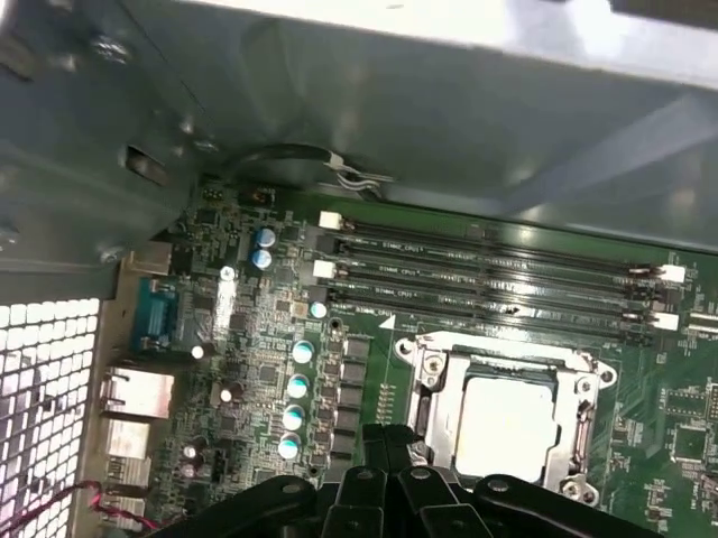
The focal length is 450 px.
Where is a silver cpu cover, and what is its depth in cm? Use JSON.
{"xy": [499, 406], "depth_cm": 19.2}
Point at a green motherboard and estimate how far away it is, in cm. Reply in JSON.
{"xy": [275, 324], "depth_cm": 19.7}
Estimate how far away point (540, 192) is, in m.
0.156
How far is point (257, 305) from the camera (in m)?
0.196
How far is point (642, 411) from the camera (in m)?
0.203
